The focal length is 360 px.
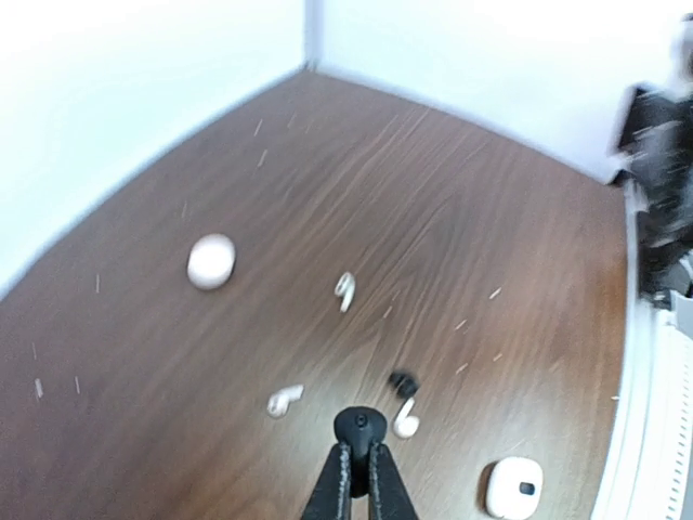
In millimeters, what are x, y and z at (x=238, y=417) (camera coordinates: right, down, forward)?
(-100, 126, 284)

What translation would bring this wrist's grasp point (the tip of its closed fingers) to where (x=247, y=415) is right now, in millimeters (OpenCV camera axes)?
(-94, 71, 193)

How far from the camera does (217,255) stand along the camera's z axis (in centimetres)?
36.0

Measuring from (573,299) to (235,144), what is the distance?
51.2 centimetres

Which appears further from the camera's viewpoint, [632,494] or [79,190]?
[79,190]

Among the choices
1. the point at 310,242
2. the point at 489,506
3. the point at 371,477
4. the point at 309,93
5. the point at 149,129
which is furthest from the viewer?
the point at 309,93

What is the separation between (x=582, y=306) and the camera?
379 millimetres

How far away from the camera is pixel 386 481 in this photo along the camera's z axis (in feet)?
0.234

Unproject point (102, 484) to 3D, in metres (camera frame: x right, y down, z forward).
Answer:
(-0.222, 0.187, 0.228)

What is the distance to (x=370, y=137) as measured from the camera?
540 mm

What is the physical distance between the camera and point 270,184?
457 millimetres

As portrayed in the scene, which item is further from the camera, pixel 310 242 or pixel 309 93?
pixel 309 93

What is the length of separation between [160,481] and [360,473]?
256 millimetres

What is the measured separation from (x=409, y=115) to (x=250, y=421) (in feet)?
1.766

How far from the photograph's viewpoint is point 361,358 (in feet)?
1.074

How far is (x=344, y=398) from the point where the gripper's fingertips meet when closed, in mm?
218

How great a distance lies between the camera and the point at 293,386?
306mm

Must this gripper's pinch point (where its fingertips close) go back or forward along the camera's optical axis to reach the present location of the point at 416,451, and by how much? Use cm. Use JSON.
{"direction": "forward", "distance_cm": 18.6}

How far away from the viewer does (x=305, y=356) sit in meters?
0.324

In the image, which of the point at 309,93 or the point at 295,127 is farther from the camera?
the point at 309,93

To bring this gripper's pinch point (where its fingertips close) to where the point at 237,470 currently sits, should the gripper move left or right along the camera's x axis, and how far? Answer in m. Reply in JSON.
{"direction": "left", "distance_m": 0.098}

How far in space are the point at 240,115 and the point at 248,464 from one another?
0.529 meters

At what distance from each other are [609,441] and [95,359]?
20.73 inches

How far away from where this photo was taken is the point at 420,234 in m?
0.424

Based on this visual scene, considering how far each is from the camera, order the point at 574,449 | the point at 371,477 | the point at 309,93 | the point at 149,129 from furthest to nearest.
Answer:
the point at 309,93 → the point at 149,129 → the point at 574,449 → the point at 371,477

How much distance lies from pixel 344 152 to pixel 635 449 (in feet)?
1.739

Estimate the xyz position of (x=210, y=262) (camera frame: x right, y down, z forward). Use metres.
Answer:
(-0.149, -0.008, 0.355)
